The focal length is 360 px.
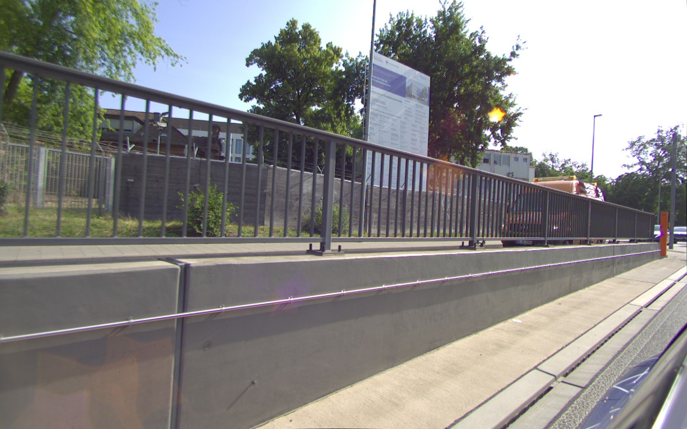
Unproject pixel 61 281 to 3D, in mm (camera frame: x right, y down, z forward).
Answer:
(-3442, 849, 4402)

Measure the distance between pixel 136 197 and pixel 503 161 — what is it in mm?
37509

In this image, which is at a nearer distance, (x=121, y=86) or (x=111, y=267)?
(x=121, y=86)

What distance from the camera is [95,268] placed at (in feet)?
18.5

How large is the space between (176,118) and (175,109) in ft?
0.19

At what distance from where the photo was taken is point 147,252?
6961 millimetres

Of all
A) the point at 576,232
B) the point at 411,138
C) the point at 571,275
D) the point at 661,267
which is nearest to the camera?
the point at 571,275

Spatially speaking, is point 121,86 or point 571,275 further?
point 571,275

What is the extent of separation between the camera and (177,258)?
7.11m

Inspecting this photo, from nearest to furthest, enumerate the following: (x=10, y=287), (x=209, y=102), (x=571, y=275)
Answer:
1. (x=209, y=102)
2. (x=10, y=287)
3. (x=571, y=275)

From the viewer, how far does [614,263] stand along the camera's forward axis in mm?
8256

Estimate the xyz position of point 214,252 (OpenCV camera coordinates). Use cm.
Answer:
(-272, 88, 775)

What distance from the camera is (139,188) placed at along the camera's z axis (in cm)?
1123

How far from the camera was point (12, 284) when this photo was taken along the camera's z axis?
13.6ft

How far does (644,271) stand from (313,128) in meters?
10.6

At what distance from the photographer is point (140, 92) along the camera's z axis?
205 centimetres

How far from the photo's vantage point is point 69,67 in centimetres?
182

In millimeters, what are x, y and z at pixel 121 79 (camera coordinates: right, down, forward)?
(-1203, -696, 1965)

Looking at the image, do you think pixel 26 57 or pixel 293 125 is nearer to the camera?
pixel 26 57

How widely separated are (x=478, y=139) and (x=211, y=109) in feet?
91.3

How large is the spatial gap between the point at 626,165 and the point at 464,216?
99.0m

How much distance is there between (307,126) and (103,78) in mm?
1364

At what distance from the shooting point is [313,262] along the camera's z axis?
723cm
